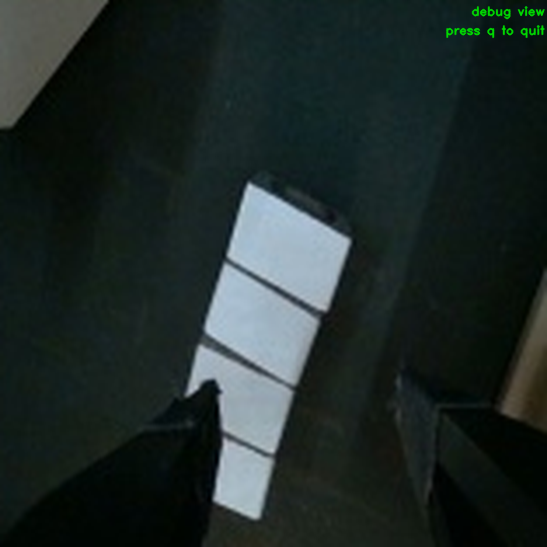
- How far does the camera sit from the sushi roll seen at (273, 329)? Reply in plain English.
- The sushi roll seen at (273, 329) sits 19 cm from the camera.
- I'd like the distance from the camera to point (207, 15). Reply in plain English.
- The estimated depth of point (207, 15) from the camera is 22 cm.
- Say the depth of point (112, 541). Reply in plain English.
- The camera is separated from point (112, 541) by 8 cm.
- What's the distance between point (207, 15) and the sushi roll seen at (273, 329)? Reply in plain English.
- The estimated distance from the sushi roll seen at (273, 329) to point (207, 15) is 10 cm.
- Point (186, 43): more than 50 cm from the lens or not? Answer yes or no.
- no
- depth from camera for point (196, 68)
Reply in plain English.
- The range from the camera to point (196, 68) is 22 cm.
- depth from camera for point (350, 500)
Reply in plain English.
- From the look of it, point (350, 500) is 24 cm from the camera.
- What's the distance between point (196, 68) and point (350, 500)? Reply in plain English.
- A string stretched from point (196, 68) to point (350, 500) would measure 15 cm.
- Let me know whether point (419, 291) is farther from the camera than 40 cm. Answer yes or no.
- no
